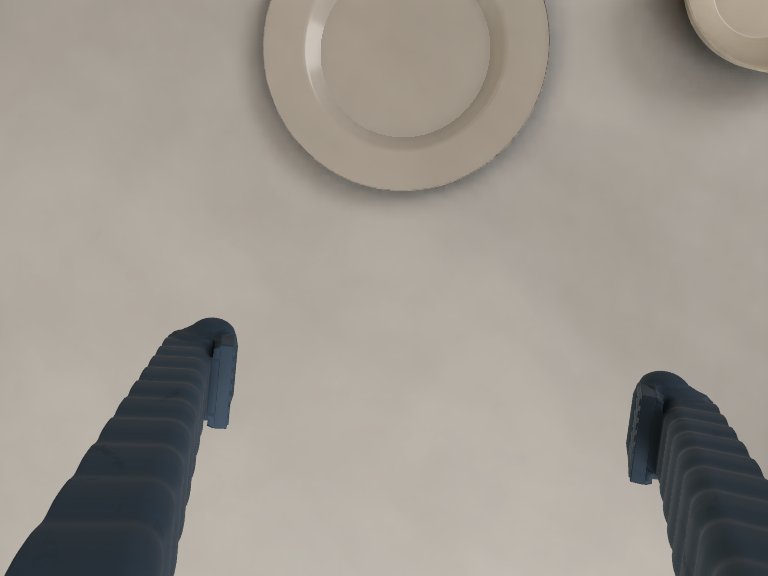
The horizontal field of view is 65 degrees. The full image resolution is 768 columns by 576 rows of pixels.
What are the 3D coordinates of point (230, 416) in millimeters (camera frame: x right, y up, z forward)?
(-165, -138, 643)

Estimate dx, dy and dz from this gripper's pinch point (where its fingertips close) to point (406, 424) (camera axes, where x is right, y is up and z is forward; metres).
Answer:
(0.002, -0.093, 0.332)

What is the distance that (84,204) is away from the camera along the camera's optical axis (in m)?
0.64

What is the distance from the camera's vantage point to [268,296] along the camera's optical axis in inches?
24.85

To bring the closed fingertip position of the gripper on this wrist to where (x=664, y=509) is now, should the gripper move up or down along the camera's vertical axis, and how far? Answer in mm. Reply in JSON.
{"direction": "down", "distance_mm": 25}

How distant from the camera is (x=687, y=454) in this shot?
0.611 ft

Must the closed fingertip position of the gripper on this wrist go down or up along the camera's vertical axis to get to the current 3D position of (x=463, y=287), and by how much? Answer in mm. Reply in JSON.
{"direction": "up", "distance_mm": 51}

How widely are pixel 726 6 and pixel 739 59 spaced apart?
0.181ft

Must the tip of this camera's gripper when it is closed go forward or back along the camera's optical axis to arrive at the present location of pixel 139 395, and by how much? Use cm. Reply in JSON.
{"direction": "back", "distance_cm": 11.4}

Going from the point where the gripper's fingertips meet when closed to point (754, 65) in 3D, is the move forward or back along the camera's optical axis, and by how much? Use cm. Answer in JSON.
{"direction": "forward", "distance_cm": 26.1}

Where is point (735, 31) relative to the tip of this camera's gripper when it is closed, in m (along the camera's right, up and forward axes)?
(0.315, 0.297, 0.276)

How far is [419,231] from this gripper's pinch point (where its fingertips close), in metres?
0.34

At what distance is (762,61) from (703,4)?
77 mm

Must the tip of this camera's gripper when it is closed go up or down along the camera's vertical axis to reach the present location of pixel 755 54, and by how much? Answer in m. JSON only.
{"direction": "up", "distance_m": 0.272}

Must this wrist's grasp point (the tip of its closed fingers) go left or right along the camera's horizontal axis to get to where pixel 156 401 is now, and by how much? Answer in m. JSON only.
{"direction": "left", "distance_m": 0.089}

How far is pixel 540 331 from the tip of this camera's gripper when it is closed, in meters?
0.34

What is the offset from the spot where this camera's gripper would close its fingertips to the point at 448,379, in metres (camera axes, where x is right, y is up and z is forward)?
(0.045, -0.044, 0.326)

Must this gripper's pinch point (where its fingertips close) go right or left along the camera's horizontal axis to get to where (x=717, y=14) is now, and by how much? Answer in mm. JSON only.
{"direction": "right", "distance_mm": 297}

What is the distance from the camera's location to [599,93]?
1.946 ft

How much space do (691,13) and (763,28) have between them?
0.312 feet
